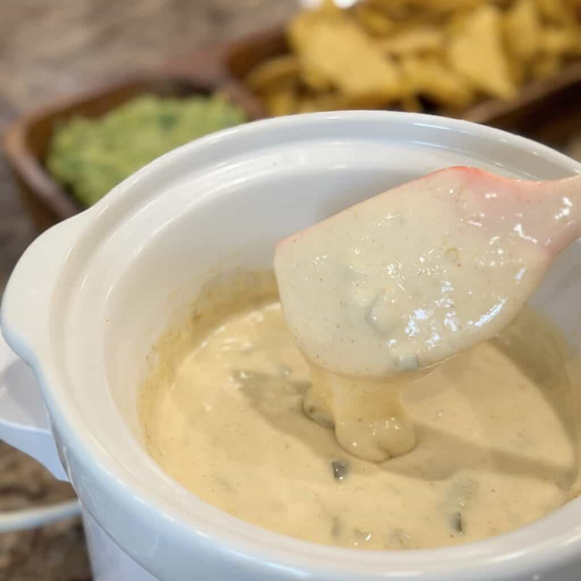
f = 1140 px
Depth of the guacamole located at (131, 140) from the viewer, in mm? 525 millimeters
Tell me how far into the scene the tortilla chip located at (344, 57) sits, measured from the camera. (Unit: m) 0.55 meters
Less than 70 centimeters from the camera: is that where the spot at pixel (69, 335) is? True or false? True
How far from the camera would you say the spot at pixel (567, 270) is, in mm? 344 millimeters
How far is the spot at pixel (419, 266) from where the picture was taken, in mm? 320 millimeters
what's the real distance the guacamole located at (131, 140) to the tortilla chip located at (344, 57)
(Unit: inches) 4 inches
